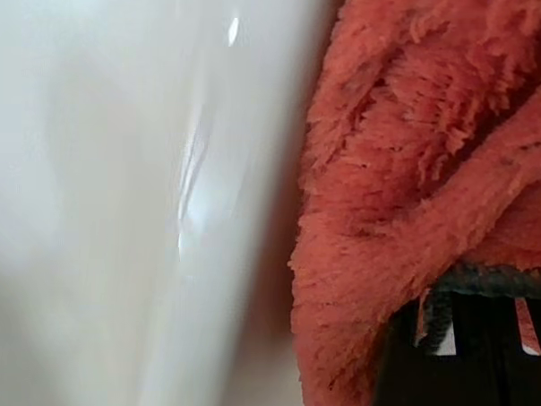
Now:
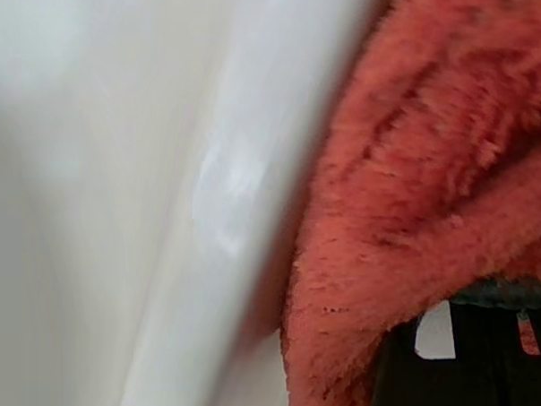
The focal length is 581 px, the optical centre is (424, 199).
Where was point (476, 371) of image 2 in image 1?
on the gripper
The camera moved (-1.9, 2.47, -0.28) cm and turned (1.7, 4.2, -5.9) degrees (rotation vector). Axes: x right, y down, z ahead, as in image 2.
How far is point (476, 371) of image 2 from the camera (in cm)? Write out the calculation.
Same point in image 1: it moves with the camera, so can't triangulate
Depth by eye: about 8.1 cm
